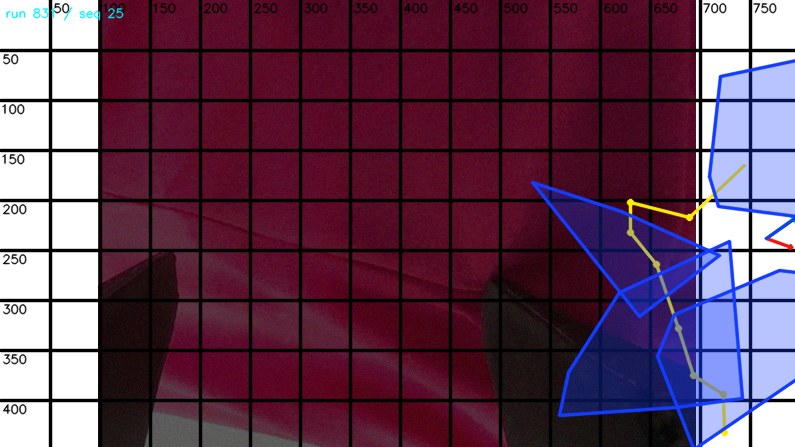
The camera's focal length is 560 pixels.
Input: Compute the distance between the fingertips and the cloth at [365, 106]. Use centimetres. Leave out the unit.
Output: 4.9
